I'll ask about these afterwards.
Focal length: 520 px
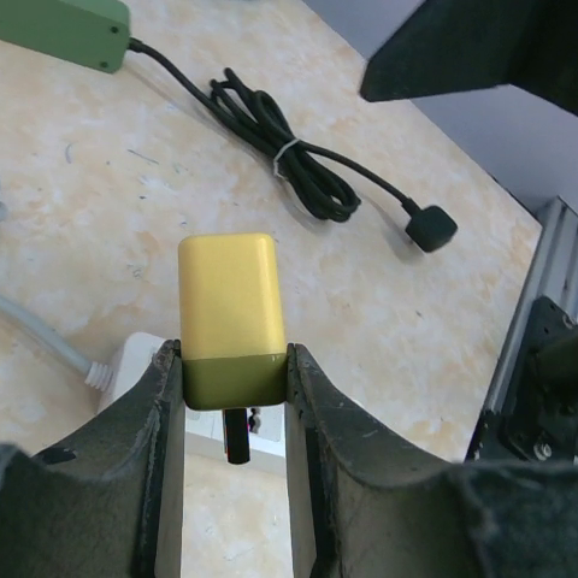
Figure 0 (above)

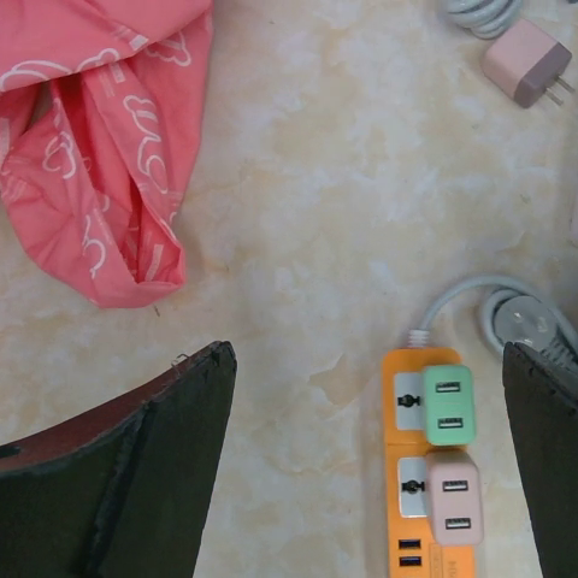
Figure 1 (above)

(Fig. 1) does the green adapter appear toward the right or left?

Right

